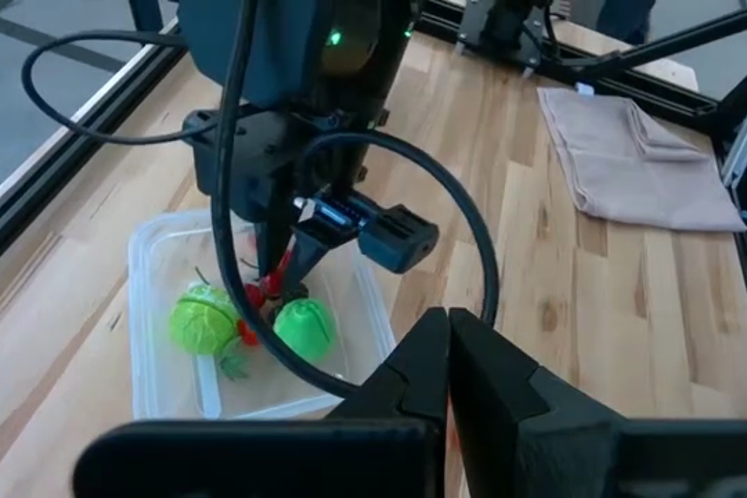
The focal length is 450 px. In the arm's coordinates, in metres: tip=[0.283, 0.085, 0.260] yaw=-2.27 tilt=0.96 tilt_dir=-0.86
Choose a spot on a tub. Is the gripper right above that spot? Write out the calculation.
Tub: pixel (155, 249)
Where the gripper would land: (349, 480)
Error right in the image ≈ -0.182 m
Error up in the image ≈ 0.175 m
Image right, in the arm's axes = (cos(yaw), sin(yaw)) = (cos(-2.27), sin(-2.27)) = (-0.644, -0.765)
Image up, in the arm's axes = (-sin(yaw), cos(yaw)) = (0.765, -0.644)
Move = error right * image right + error up * image up = -0.182 * (-0.644, -0.765) + 0.175 * (0.765, -0.644) = (0.251, 0.027) m
New position = tip + move = (0.283, 0.085) + (0.251, 0.027) = (0.534, 0.112) m
Distance to move = sqrt(0.251^2 + 0.027^2) = 0.252 m
Lined up (within 0.02 m)? 0.252 >= 0.02, so no
